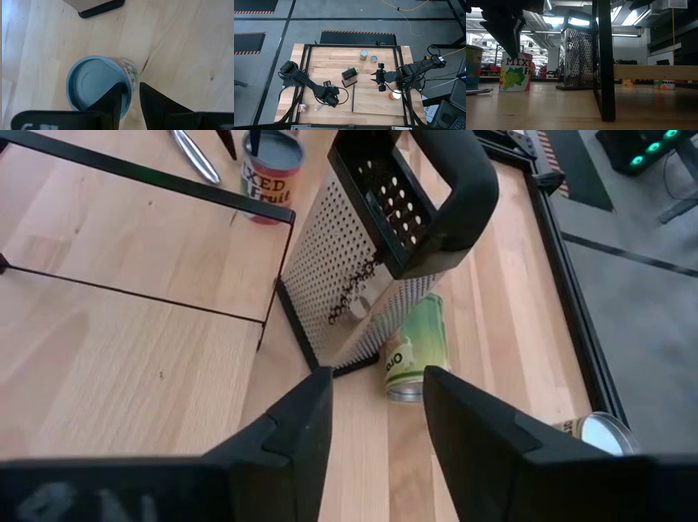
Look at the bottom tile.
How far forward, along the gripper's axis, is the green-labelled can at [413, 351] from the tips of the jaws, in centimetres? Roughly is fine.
Still 21 cm.

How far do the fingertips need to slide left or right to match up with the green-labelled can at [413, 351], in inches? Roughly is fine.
Maybe 2 in right.

